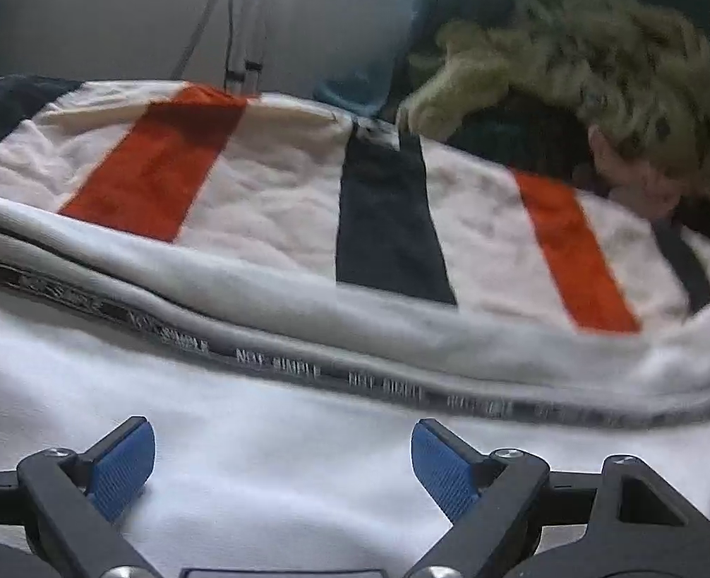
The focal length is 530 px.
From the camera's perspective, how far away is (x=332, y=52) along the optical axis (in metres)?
1.54

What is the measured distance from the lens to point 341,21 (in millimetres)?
1502

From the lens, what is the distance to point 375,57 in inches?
60.91

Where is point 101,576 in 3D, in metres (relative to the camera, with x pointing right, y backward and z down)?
(-0.033, -0.057, 0.039)

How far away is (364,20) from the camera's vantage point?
150.5cm

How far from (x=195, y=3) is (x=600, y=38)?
1213mm

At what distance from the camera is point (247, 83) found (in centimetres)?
144.4

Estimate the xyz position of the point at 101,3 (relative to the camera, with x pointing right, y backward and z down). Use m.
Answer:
(-0.816, -1.430, -0.972)

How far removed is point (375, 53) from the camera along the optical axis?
1543 mm

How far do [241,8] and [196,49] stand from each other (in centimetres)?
19.7

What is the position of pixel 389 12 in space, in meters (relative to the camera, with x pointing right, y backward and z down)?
(0.129, -1.499, -0.865)

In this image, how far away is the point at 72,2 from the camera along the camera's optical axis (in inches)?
55.47

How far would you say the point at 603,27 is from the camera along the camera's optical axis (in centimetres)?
112.1

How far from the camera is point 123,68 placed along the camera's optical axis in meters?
1.53
